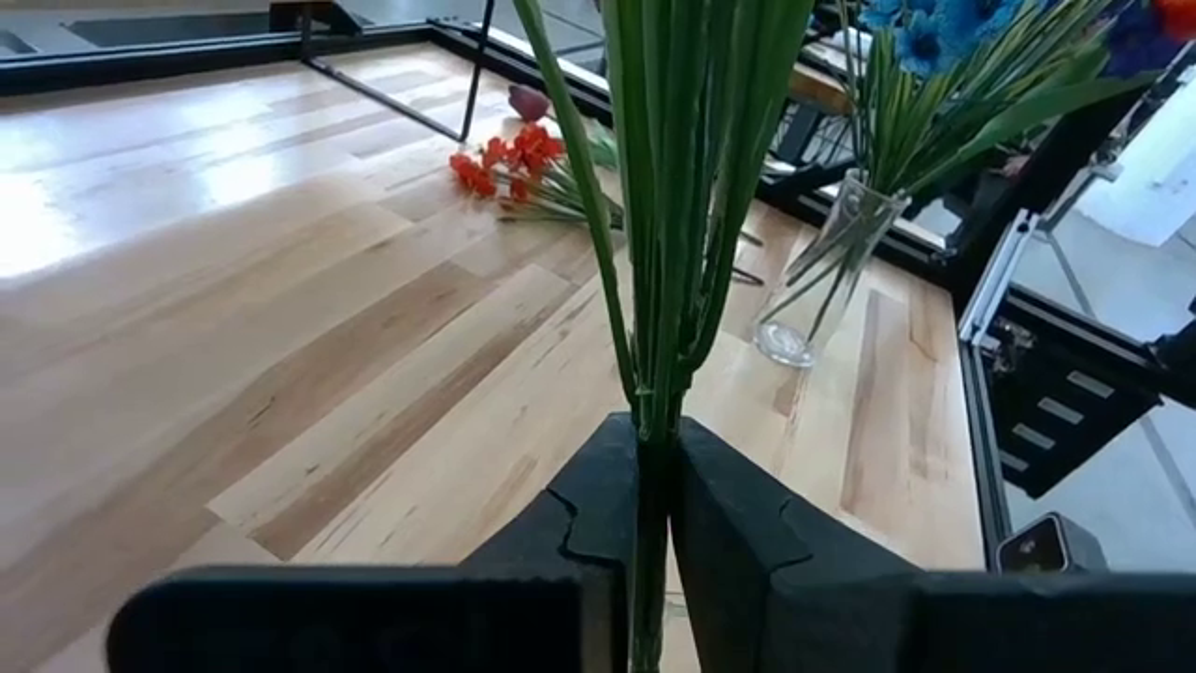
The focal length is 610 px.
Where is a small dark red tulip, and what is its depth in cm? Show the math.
Location: (529, 101)
Opposite edges: (512, 85), (543, 117)
Apparent span = √((543 - 512)² + (117 - 85)²) = 45 px
Physical span ≈ 5.0 cm
Depth = focal length · physical span / apparent span = 610 · 5.0 / 45 = 67.8 cm
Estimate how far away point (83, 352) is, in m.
0.28
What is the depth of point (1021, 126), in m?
0.34
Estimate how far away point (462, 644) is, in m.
0.04
